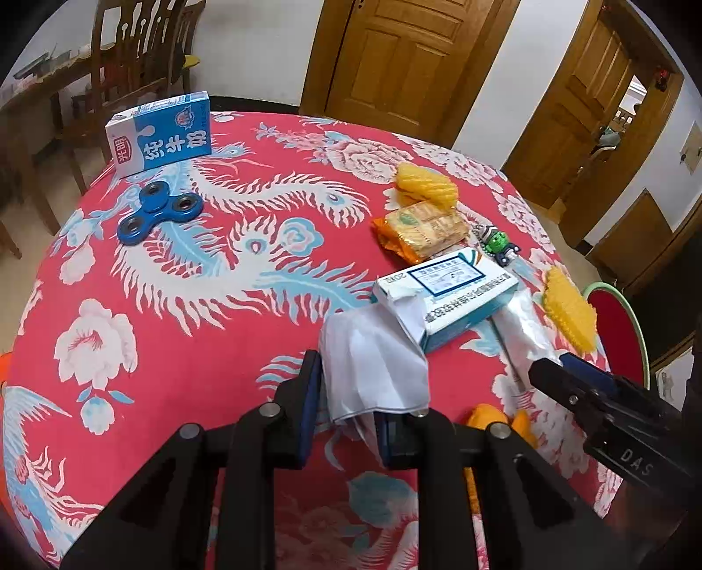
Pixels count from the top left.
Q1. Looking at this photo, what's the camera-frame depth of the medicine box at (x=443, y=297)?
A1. 14.3 cm

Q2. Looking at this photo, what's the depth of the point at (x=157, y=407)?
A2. 10.2 cm

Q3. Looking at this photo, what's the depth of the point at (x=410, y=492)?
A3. 10.7 cm

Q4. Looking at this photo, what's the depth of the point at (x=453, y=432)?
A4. 6.6 cm

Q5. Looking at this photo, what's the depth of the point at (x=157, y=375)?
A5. 11.1 cm

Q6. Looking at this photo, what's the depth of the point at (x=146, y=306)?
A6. 12.9 cm

